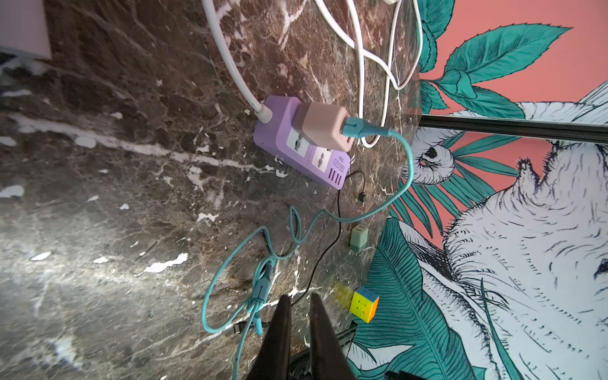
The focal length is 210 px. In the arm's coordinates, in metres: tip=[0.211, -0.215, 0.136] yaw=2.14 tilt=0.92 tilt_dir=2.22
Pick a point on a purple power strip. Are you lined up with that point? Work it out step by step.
Purple power strip: at (277, 124)
Where the gripper would land if lowered vertically: (172, 215)
Offset right in the image ≈ 0.089 m
Offset up in the image ≈ 0.056 m
Image right, in the arm's axes = (cos(yaw), sin(yaw)) = (cos(2.14), sin(2.14)) = (-0.539, 0.842)
Image up, in the arm's axes = (-sin(yaw), cos(yaw)) = (-0.842, -0.539)
Move = offset right * image right + offset up * image up = 0.089 * (-0.539, 0.842) + 0.056 * (-0.842, -0.539) = (-0.095, 0.045) m
Target = tip + move = (0.211, -0.215) + (-0.095, 0.045) = (0.116, -0.170) m
Length of the move = sqrt((-0.095)^2 + 0.045^2) = 0.105 m
Lined up (within 0.02 m)? 0.105 >= 0.02, so no
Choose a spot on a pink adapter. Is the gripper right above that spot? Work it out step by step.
Pink adapter: at (323, 126)
Where the gripper would land if lowered vertically: (172, 215)
Offset right in the image ≈ 0.101 m
Offset up in the image ≈ 0.056 m
Image right, in the arm's axes = (cos(yaw), sin(yaw)) = (cos(2.14), sin(2.14)) = (-0.539, 0.842)
Image up, in the arm's axes = (-sin(yaw), cos(yaw)) = (-0.842, -0.539)
Move = offset right * image right + offset up * image up = 0.101 * (-0.539, 0.842) + 0.056 * (-0.842, -0.539) = (-0.102, 0.055) m
Target = tip + move = (0.211, -0.215) + (-0.102, 0.055) = (0.109, -0.160) m
Length of the move = sqrt((-0.102)^2 + 0.055^2) = 0.116 m
Lined up (within 0.02 m)? 0.116 >= 0.02, so no
